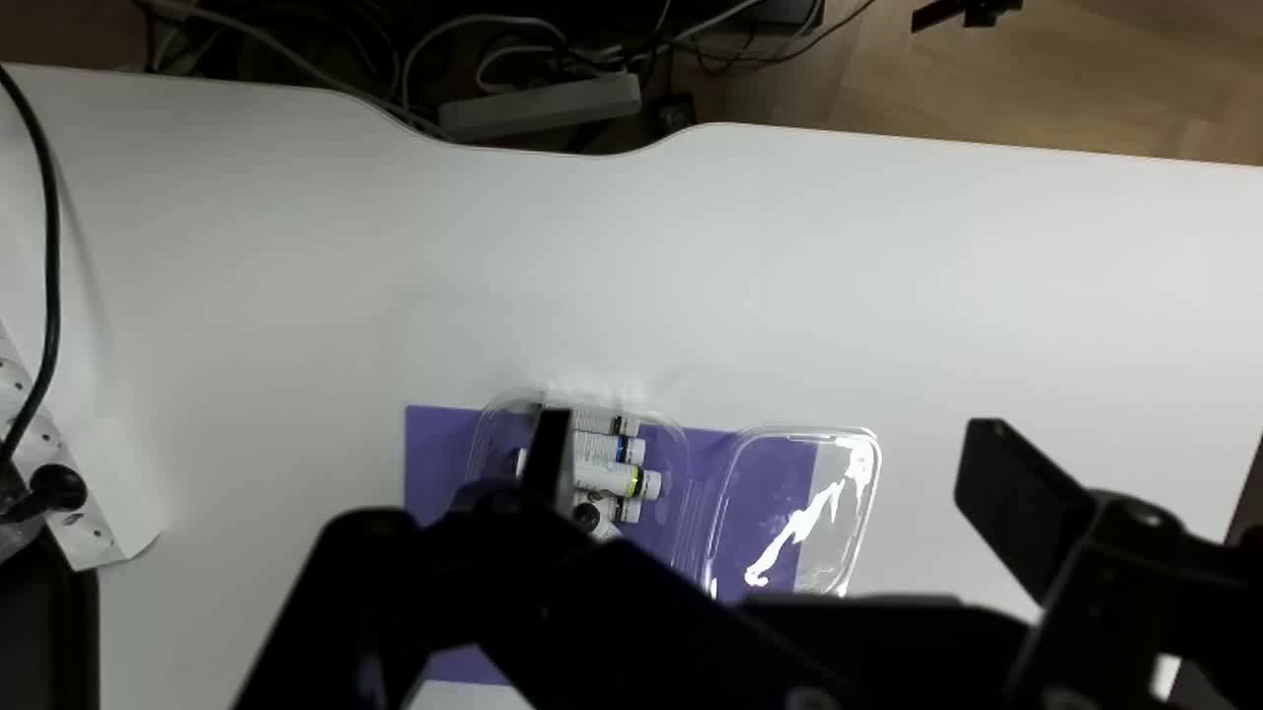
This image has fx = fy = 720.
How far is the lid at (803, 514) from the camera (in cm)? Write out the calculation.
Actual size ~ 13.0 cm
Edge pixels: (712, 512), (866, 516)
Size in pixels = sqrt((866 - 712)**2 + (516 - 512)**2) = 154 px
Depth = focal length * actual size / size in pixels = 720 * 13.0 / 154 = 60.8 cm
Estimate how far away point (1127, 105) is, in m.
1.269
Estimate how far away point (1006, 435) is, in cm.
14.6
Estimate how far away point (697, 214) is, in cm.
52.7
